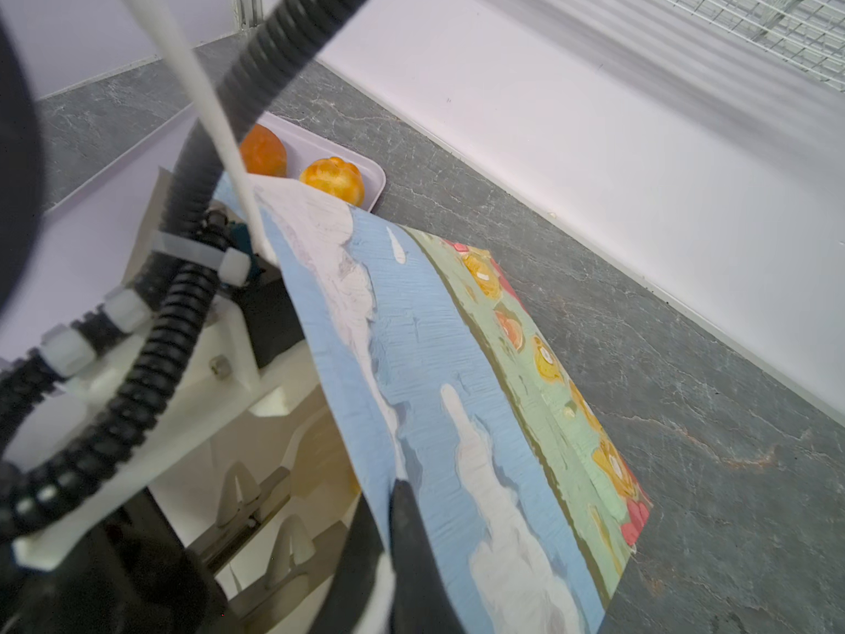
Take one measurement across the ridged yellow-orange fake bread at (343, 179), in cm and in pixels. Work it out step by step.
True span ≈ 6.5 cm
Edge pixels: (310, 165), (364, 189)
Span in the image = sqrt((364 - 310)^2 + (189 - 165)^2) = 59 px
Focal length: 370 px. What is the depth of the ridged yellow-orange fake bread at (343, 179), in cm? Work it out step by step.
Depth = focal length * true span / span in the image = 370 * 6.5 / 59 = 40.8 cm
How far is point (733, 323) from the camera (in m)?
0.470
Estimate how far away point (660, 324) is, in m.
0.452
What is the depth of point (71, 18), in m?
0.483
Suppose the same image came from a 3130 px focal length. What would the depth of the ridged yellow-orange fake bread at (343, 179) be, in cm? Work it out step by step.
Depth = focal length * true span / span in the image = 3130 * 6.5 / 59 = 344.8 cm
